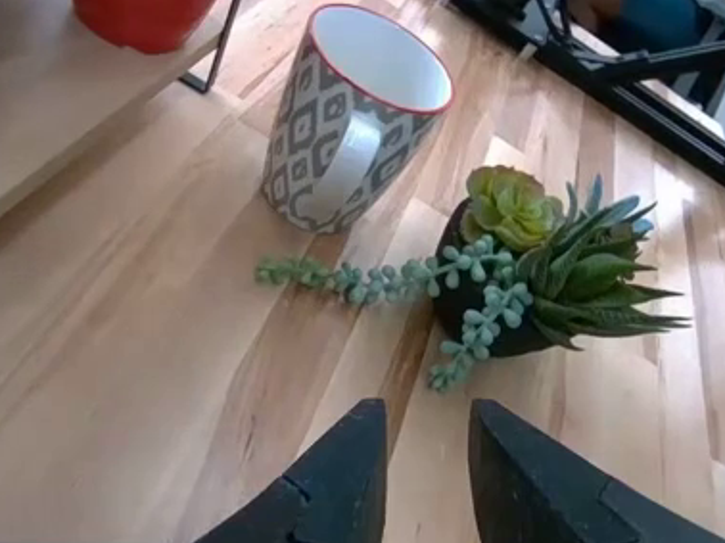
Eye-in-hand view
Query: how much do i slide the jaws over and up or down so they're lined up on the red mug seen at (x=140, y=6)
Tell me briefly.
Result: I'd say 0.13 m left and 0.10 m up.
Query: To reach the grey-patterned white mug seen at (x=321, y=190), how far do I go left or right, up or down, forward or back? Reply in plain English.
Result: 0.04 m left, 0.01 m up and 0.23 m forward in the hand's frame.
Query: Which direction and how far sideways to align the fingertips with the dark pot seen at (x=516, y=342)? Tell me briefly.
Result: Something like 0.06 m right.
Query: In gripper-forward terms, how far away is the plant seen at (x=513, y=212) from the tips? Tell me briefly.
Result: 0.25 m in the pointing direction.
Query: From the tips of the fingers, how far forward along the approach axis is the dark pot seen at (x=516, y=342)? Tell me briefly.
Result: Around 0.22 m forward.
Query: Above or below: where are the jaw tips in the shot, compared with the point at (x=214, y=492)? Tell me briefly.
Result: In the shot, the jaw tips are above the point at (x=214, y=492).
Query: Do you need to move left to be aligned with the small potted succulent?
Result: no
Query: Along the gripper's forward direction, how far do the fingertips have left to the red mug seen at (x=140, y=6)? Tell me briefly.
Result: Still 0.25 m.
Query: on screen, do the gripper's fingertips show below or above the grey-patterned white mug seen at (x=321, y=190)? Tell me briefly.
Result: In the 2D image, the gripper's fingertips are below the grey-patterned white mug seen at (x=321, y=190).
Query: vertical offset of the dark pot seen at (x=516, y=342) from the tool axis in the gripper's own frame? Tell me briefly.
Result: The gripper should go 0.07 m down.
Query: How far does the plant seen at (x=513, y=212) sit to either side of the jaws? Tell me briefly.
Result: Roughly 0.06 m right for the plant seen at (x=513, y=212).
